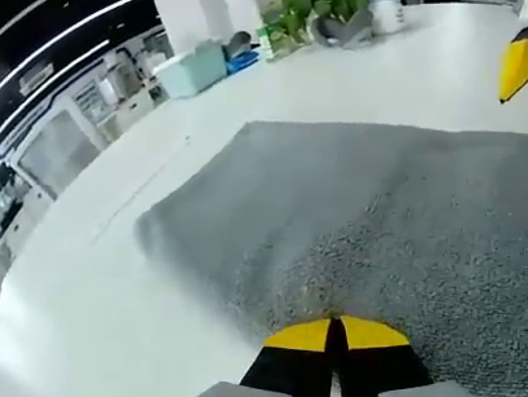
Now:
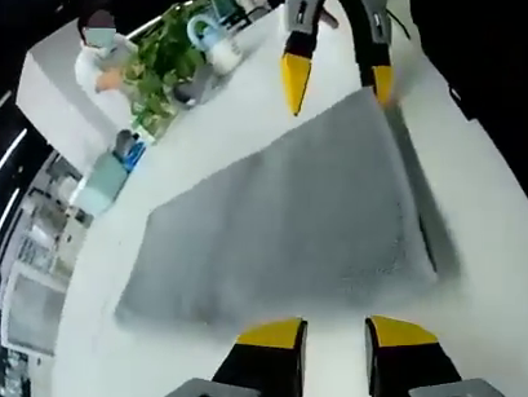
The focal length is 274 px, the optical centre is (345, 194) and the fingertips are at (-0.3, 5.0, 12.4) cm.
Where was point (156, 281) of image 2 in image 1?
[219, 206]
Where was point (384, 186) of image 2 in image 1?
out of view
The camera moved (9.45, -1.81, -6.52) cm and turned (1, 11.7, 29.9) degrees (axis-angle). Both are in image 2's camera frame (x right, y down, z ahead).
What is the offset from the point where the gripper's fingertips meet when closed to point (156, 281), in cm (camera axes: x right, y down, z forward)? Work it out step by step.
In image 1: (219, 206)
Lens distortion: too large to triangulate
Estimated depth ≈ 24.5 cm
Right of the camera ≈ -21.4 cm
Down from the camera ≈ 9.8 cm
Offset = (right, down, depth) - fingertips = (-21.4, 9.8, 24.5) - (-0.3, 5.0, 12.4) = (-21.1, 4.8, 12.1) cm
Between the fingers? no
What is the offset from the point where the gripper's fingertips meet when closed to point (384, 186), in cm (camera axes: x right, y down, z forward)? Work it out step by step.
In image 1: out of view, so can't triangulate
Estimated depth ≈ 18.1 cm
Right of the camera = (x - centre x) · depth / focal length = (384 - 345) · 18.1 / 274 = 2.6 cm
Down from the camera = (y - centre y) · depth / focal length = (186 - 194) · 18.1 / 274 = -0.5 cm
Offset = (right, down, depth) - fingertips = (2.6, -0.5, 18.1) - (-0.3, 5.0, 12.4) = (2.9, -5.5, 5.7) cm
Between the fingers? no
